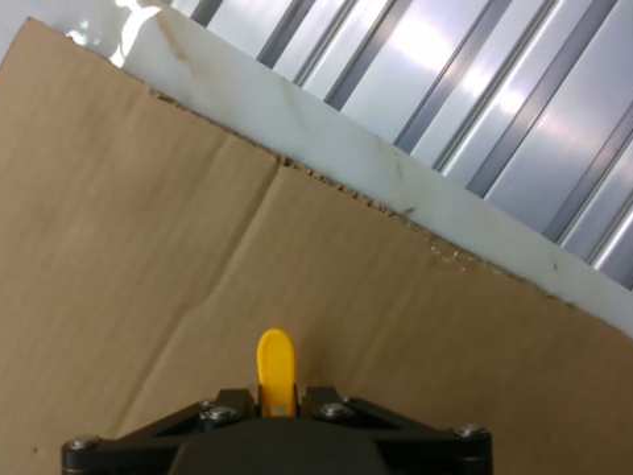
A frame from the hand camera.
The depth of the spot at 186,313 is 0.286 m.
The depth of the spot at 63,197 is 0.291 m.
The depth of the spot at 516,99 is 0.283 m.
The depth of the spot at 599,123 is 0.280 m.
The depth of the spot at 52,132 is 0.292 m.
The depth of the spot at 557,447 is 0.273 m.
